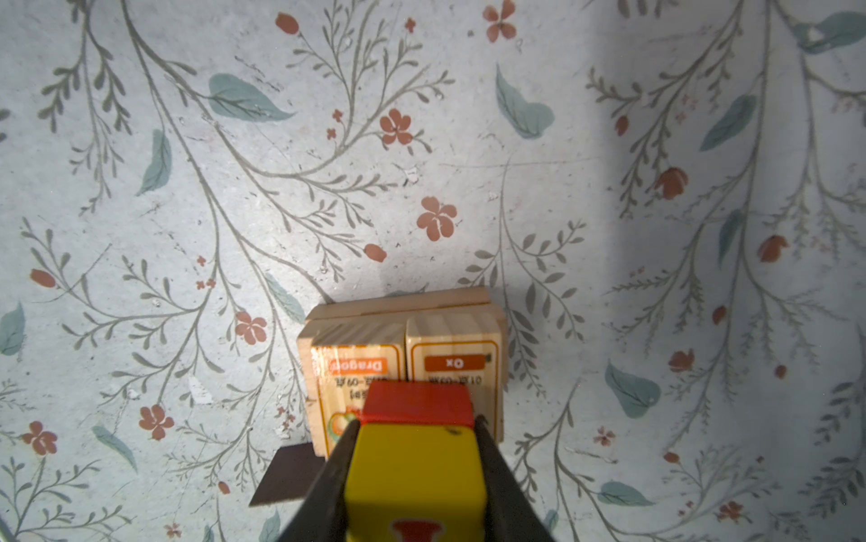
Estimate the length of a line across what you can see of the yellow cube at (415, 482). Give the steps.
Actual span ≈ 3.0 cm
Endpoints: (346, 482), (483, 482)
Span in the image = 483 − 346 = 137 px
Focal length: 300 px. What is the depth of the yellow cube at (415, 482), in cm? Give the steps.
Depth = focal length × actual span ÷ span in the image = 300 × 3.0 ÷ 137 = 6.6 cm
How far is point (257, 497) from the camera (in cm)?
13.2
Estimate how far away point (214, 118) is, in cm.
11.6
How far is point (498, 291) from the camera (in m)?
0.13
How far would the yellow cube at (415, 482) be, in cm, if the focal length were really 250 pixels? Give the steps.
Depth = focal length × actual span ÷ span in the image = 250 × 3.0 ÷ 137 = 5.5 cm
